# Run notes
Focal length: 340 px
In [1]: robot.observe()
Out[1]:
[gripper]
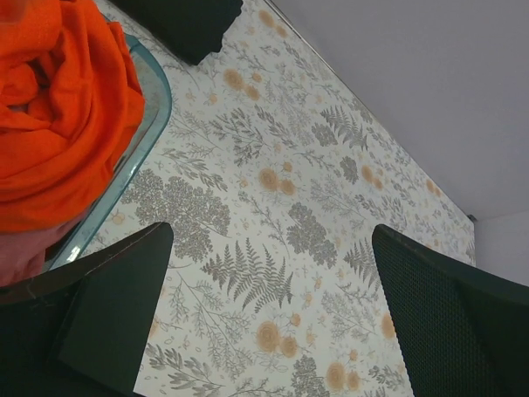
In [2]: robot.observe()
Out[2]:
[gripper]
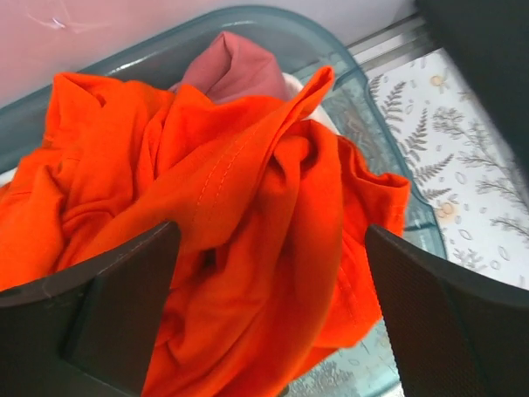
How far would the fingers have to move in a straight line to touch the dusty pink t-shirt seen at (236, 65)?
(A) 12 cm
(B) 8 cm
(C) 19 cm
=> (A) 12 cm
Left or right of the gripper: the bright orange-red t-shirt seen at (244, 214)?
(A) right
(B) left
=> (B) left
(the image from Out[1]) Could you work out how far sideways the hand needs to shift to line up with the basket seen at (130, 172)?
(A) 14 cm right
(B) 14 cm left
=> (B) 14 cm left
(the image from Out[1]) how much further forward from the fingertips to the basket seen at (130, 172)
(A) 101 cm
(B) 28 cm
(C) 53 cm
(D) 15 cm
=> (D) 15 cm
